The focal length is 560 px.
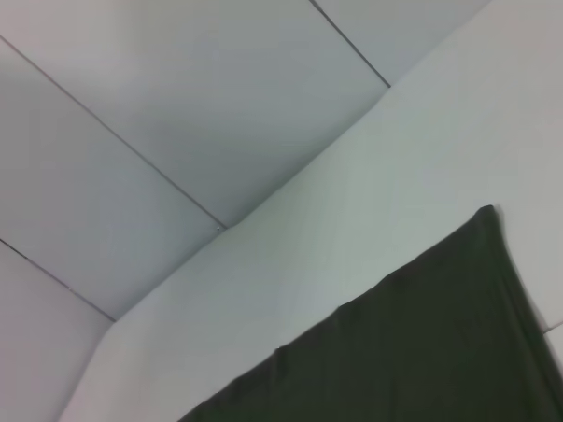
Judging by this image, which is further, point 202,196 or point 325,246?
point 202,196

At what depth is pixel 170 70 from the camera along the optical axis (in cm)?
89.2

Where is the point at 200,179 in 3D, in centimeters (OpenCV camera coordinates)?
(-14.4, -5.5, 100.3)

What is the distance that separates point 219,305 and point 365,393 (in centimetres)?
40.6

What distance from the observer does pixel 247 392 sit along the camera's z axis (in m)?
0.58

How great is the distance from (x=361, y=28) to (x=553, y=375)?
609mm

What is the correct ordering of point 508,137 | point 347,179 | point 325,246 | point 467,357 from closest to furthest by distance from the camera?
1. point 467,357
2. point 508,137
3. point 325,246
4. point 347,179

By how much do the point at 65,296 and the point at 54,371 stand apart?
0.564ft

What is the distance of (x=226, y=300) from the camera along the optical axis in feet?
2.64

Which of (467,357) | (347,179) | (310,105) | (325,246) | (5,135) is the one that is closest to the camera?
(467,357)

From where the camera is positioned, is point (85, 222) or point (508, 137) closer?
point (508, 137)

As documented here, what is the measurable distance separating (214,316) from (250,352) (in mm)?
180

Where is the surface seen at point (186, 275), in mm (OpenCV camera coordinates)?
(-178, 122, 1059)

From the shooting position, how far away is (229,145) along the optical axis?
952 millimetres

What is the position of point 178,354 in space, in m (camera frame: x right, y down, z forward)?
(-0.146, 0.204, 0.807)

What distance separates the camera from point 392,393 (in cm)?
41.3

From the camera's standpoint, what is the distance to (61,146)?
1012 millimetres

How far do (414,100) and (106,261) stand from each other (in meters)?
0.71

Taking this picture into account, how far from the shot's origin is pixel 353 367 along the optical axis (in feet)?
1.54

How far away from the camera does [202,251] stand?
108.4 centimetres

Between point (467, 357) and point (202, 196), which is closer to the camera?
point (467, 357)

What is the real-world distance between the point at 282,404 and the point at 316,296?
0.428 ft

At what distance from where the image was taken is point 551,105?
51.2 cm
